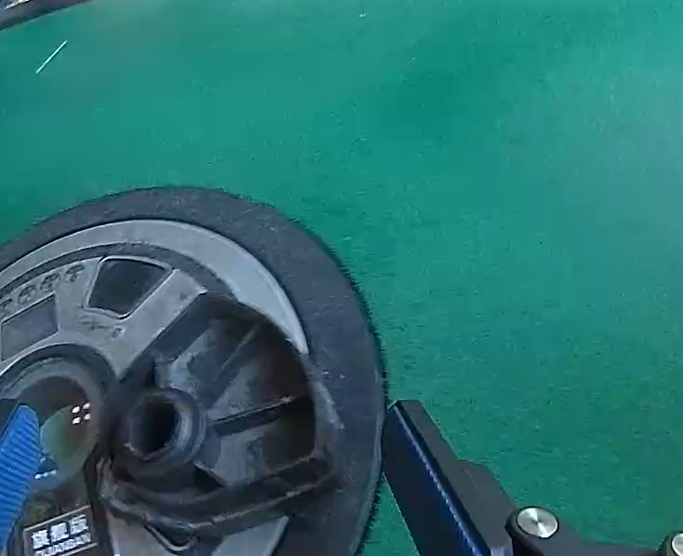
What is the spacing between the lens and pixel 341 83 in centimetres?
26.8

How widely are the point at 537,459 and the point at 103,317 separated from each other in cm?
16.1

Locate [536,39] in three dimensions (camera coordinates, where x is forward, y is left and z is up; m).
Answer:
(0.257, -0.102, 0.114)

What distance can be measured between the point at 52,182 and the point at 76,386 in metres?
0.14

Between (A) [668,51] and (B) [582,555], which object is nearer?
(B) [582,555]

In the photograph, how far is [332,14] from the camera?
31.6 cm

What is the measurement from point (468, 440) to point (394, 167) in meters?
0.11

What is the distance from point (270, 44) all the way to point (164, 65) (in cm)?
7.2

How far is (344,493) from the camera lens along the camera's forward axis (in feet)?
0.49

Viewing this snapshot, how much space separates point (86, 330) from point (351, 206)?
0.368 ft

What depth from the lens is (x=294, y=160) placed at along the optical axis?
0.24 meters

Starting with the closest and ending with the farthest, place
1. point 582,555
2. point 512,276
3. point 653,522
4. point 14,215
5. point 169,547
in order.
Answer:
1. point 582,555
2. point 653,522
3. point 169,547
4. point 512,276
5. point 14,215

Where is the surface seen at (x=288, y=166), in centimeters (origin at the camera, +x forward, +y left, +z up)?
(23.8, 2.1, 4.7)

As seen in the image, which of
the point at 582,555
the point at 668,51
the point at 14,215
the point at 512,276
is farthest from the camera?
the point at 14,215

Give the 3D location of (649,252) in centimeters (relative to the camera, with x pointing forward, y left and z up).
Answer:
(17.3, -10.5, 0.7)

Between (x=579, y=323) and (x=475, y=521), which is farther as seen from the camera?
(x=579, y=323)

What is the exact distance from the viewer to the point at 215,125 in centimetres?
27.1

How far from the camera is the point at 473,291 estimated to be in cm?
18.1

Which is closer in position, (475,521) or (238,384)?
(475,521)

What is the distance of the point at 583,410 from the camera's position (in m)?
0.15

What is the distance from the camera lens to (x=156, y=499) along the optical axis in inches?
5.27

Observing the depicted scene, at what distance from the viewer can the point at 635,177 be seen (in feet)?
0.63

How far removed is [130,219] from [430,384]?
15.2 cm
